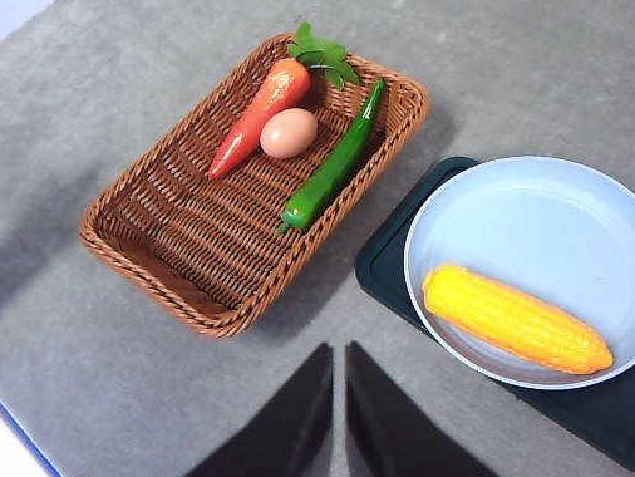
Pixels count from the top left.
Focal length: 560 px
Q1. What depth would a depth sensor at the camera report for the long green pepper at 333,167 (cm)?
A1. Roughly 50.8 centimeters

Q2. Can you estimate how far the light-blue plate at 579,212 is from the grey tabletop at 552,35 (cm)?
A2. Roughly 23.2 centimeters

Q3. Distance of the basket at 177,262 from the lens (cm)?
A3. Roughly 52.0 centimeters

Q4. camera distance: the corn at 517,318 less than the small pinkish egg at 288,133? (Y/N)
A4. Y

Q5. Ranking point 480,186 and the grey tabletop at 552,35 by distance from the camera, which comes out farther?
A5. The grey tabletop at 552,35

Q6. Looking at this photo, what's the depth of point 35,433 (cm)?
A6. Roughly 47.2 centimeters

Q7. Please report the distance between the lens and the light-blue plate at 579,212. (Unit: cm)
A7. Roughly 46.8 centimeters

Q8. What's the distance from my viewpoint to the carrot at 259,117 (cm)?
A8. Roughly 54.3 centimeters

